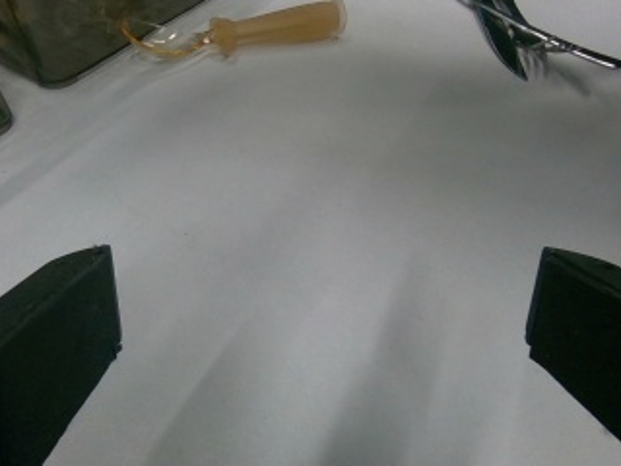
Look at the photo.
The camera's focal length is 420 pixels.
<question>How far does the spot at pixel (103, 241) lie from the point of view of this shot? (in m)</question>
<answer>0.149 metres.</answer>
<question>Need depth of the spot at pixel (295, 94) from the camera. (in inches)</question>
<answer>8.7 inches.</answer>
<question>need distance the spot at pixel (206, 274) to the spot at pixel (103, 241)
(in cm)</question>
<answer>4.0 centimetres.</answer>
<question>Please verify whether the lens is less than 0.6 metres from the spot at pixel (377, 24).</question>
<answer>Yep.</answer>
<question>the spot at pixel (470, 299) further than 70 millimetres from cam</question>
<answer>Yep.</answer>
